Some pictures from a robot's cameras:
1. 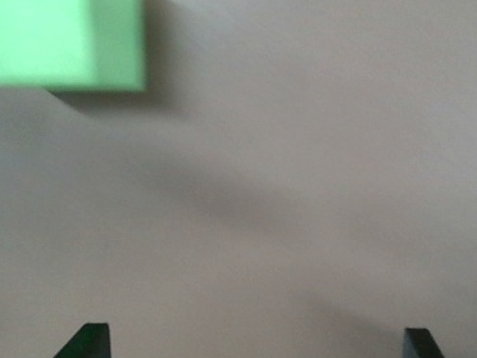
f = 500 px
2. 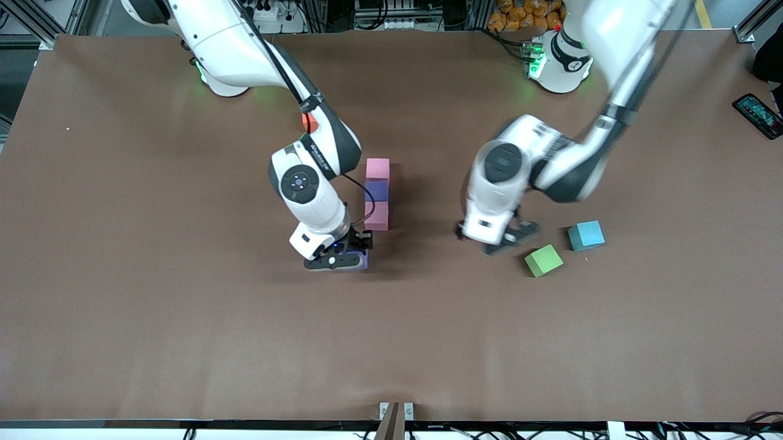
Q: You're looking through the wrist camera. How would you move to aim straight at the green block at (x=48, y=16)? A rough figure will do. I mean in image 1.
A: The offset is 10 cm to the left and 12 cm up.
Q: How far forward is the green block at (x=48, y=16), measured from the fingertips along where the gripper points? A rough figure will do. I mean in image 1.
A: 6 cm along the approach axis.
